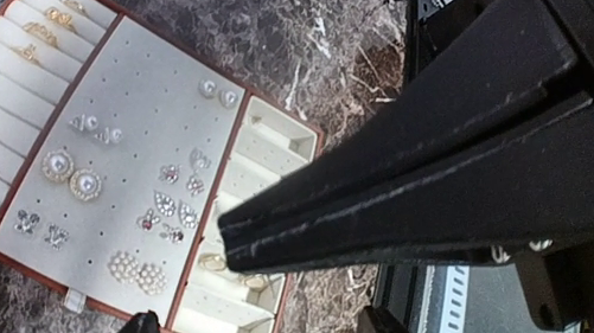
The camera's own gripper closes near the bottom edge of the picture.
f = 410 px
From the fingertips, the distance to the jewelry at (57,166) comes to 12 centimeters.
